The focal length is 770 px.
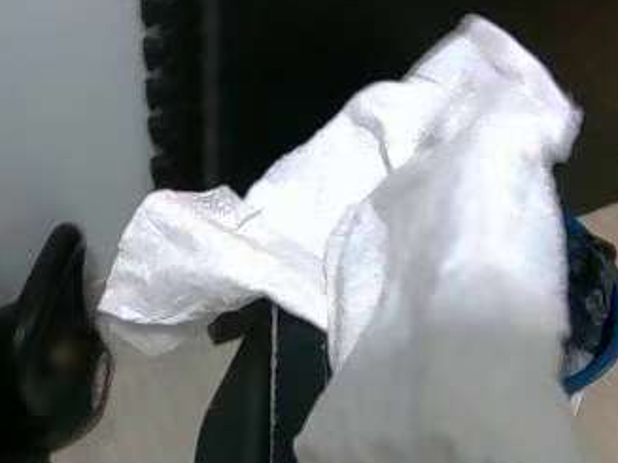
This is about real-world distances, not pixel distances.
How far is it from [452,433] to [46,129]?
77.8cm

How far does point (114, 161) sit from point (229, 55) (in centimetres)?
26.6

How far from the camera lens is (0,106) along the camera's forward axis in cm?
77.9

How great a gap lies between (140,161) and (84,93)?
0.439 feet

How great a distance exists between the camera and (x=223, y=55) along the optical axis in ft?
2.307

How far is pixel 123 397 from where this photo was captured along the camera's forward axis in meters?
1.013

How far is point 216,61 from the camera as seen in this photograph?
710mm

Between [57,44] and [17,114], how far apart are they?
9.4cm

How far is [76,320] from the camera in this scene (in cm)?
89.9

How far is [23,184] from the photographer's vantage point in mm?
861

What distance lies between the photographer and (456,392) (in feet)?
0.416

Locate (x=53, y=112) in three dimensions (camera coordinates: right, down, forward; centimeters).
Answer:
(-27.6, -12.8, 81.3)

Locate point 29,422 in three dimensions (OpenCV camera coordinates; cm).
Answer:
(-31.0, 21.0, 86.7)

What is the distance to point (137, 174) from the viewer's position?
937 millimetres

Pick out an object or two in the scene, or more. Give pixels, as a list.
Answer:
- crumpled white tissue [420,259]
